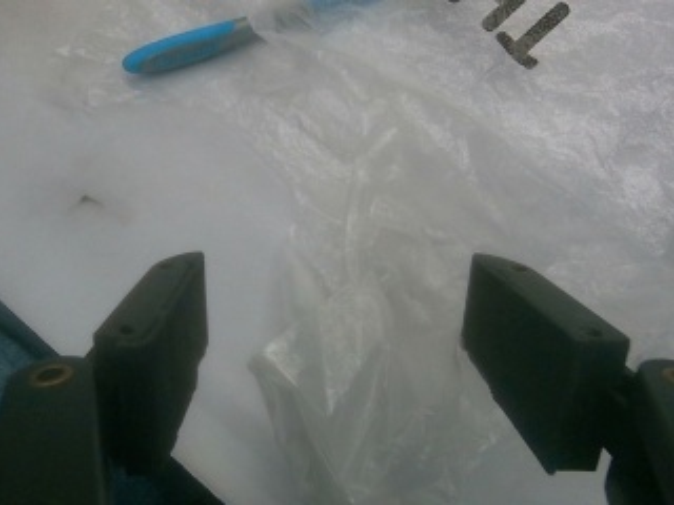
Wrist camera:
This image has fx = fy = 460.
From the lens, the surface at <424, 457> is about 14 centimeters away.
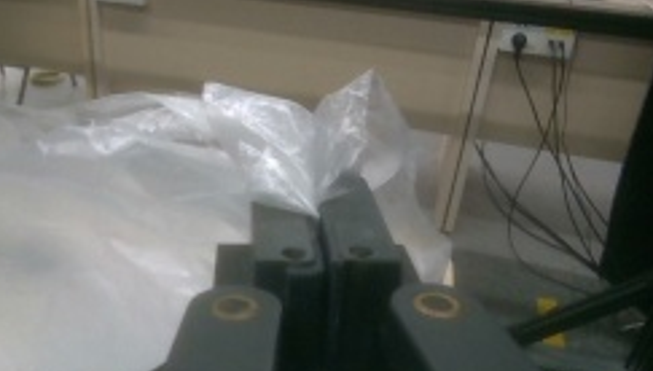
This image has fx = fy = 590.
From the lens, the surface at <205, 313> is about 7 centimeters away.
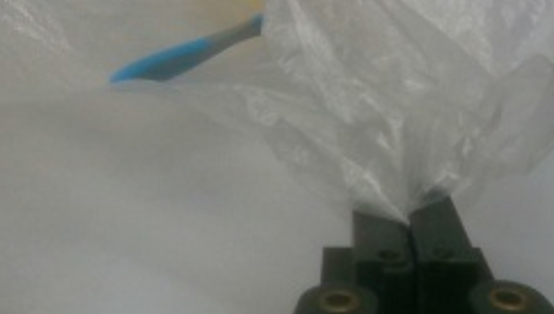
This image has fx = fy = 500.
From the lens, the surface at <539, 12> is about 12 centimeters away.
